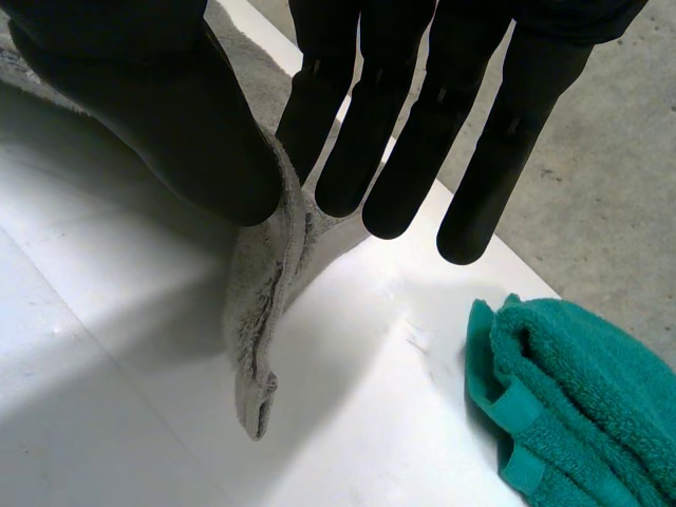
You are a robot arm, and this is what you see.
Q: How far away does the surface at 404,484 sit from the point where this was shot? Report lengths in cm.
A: 19 centimetres.
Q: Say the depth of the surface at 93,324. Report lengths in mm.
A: 149 millimetres.
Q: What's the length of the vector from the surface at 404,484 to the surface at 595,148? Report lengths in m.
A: 0.51 metres.
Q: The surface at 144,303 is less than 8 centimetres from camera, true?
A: No.
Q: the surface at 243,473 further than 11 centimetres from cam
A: Yes.
